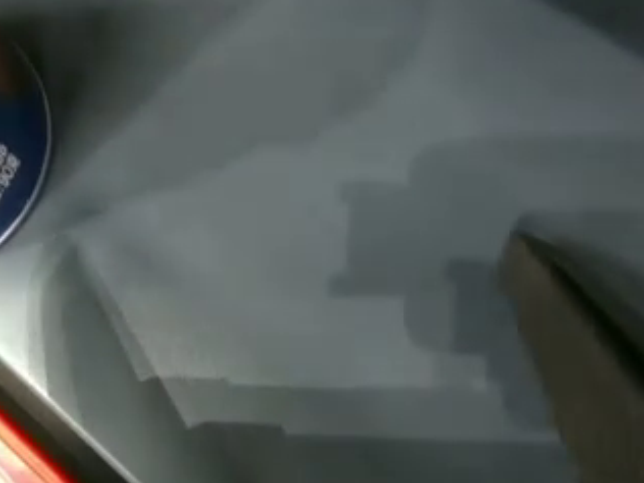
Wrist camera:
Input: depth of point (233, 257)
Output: 137 mm
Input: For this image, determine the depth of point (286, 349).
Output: 133 mm
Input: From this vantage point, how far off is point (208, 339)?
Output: 133 mm
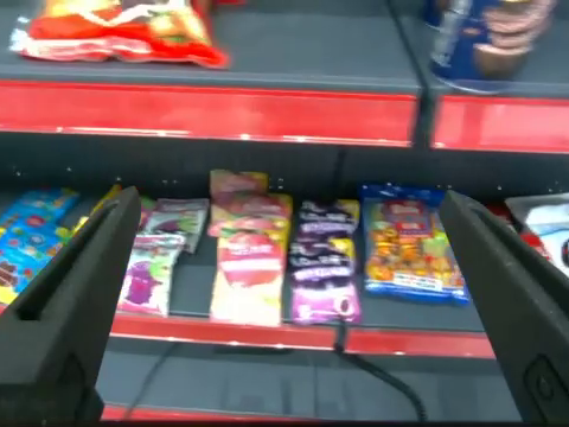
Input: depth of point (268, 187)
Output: 798 mm
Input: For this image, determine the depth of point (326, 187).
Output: 801 mm
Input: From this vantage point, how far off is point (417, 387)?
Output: 952 mm
